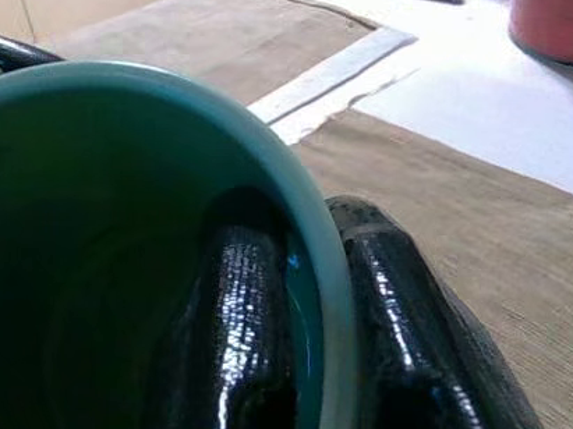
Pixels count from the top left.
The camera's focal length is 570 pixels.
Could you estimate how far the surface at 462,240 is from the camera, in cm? 20.5 cm
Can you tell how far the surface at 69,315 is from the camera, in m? 0.113 m
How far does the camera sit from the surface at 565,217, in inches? 8.4 in
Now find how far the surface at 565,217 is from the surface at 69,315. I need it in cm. 17.9 cm
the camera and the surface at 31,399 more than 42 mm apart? yes
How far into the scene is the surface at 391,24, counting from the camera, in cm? 35.8 cm
